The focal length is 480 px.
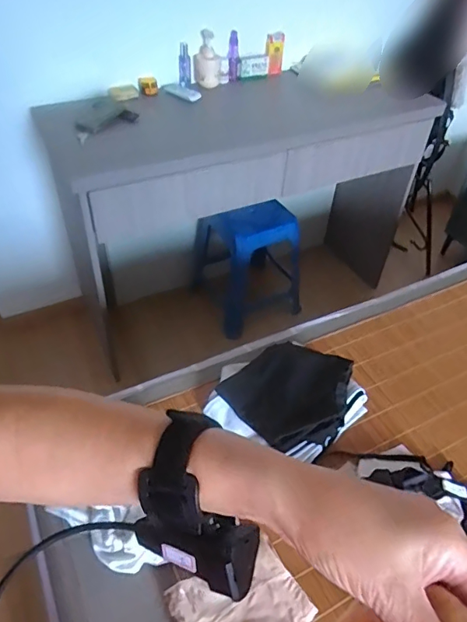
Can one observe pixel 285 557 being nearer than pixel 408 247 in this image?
Yes

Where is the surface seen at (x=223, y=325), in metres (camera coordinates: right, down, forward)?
(-0.040, 0.060, 1.988)

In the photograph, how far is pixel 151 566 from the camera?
0.72 metres

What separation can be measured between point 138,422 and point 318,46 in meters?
1.96

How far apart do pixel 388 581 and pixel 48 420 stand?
0.674 ft

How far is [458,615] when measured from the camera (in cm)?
22.3

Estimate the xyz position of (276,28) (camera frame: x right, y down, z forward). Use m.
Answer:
(0.147, -0.963, 1.635)

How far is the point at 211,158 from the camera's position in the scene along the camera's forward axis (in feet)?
4.16

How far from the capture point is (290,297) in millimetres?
1956

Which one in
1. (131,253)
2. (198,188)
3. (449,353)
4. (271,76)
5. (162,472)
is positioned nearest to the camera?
(162,472)

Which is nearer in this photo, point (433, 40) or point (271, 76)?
point (271, 76)

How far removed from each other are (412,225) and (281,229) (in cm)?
93.4

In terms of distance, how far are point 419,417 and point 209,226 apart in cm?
111.7

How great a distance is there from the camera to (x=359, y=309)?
46.57 inches

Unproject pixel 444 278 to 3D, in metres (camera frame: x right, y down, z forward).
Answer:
(0.577, -0.088, 1.312)

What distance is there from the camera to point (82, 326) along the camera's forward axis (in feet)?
6.81

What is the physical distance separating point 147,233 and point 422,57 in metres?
1.41

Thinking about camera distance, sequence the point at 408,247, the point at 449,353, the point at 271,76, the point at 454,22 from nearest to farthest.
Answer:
the point at 449,353 < the point at 271,76 < the point at 454,22 < the point at 408,247

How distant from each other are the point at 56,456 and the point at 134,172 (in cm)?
102.5

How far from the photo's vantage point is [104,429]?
0.913ft

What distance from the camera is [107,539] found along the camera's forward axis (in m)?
0.74

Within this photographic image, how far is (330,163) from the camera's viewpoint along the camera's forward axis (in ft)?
5.03

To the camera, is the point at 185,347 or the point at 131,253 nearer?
the point at 131,253
